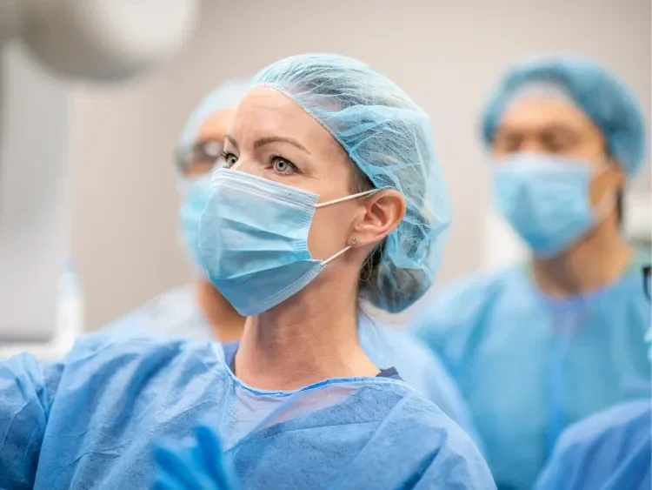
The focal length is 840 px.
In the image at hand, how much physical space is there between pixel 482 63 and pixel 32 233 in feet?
6.54

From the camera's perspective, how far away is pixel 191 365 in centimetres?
134

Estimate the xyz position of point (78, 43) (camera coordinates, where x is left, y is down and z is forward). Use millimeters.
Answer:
(602, -491, 2051)

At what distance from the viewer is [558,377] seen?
2.38m

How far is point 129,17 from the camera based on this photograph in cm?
207

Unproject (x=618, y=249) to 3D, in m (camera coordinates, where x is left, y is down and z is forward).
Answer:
(-0.89, 0.01, 2.56)

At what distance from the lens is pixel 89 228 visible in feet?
11.5

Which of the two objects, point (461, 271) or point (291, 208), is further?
point (461, 271)

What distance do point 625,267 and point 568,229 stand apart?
0.21 meters

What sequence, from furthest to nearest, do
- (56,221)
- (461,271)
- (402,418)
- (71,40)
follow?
(461,271), (56,221), (71,40), (402,418)

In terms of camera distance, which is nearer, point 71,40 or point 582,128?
point 71,40

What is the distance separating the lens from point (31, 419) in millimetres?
1280

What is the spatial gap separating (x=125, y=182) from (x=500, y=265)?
1.60 meters

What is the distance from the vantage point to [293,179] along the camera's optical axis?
124 cm

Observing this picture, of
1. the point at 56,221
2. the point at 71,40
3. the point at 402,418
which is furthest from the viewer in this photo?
the point at 56,221

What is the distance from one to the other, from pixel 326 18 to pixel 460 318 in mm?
1495

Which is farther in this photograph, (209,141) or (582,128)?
(582,128)

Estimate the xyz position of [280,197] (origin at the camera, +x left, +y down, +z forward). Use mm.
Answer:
(67, -70, 1241)

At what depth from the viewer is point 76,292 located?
2.65m

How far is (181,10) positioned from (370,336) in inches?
48.3

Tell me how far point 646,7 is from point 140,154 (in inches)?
84.0

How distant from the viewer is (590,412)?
7.58ft

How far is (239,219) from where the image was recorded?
1257 mm
